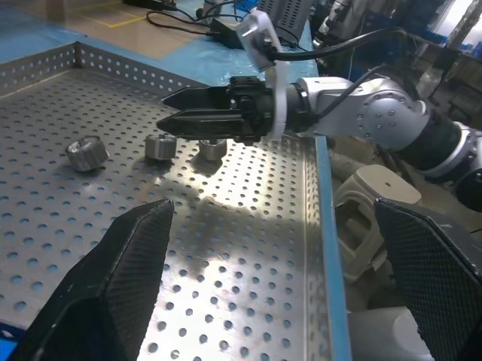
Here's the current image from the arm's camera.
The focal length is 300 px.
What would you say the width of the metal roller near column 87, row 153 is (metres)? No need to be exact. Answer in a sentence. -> Side to side, the width of the metal roller near column 87, row 153 is about 0.03 m.
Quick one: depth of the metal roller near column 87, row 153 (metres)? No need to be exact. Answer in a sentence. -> In this image, the depth of the metal roller near column 87, row 153 is roughly 0.29 m.
